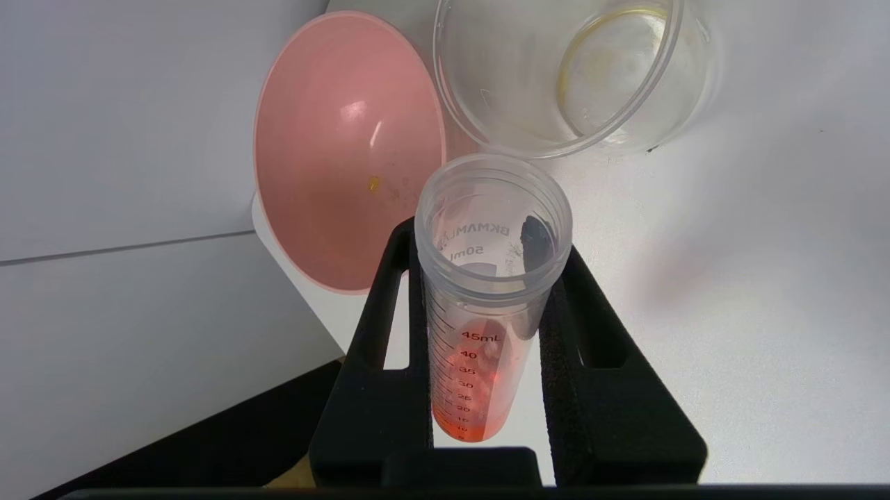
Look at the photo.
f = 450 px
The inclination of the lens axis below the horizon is 54 degrees.
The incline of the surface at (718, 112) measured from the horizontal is 0 degrees.
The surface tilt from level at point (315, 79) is 71 degrees.
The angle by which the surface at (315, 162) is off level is 65 degrees.
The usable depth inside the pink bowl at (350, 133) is 6.7 cm.
